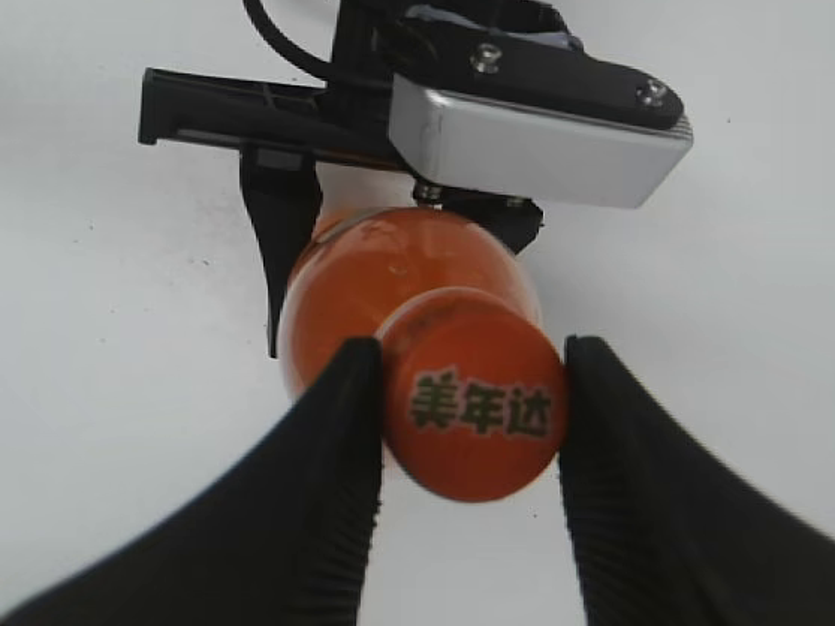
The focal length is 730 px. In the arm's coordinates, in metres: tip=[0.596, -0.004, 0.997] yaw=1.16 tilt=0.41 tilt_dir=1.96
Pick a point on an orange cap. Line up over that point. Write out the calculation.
Orange cap: pixel (472, 412)
Spot straight below the gripper: (475, 395)
Error right in the picture ~ -0.005 m
Error up in the picture ~ 0.004 m
Picture right, in the arm's axes = (cos(yaw), sin(yaw)) = (cos(1.16), sin(1.16)) = (0.399, 0.917)
Picture up, in the arm's axes = (-sin(yaw), cos(yaw)) = (-0.917, 0.399)
Move = error right * picture right + error up * picture up = -0.005 * (0.399, 0.917) + 0.004 * (-0.917, 0.399) = (-0.006, -0.003) m
New position = tip + move = (0.596, -0.004) + (-0.006, -0.003) = (0.590, -0.007) m
Distance to move = sqrt((-0.006)**2 + (-0.003)**2) = 0.007 m
Lined up to begin with (within 0.02 m)? 0.007 < 0.02, so yes
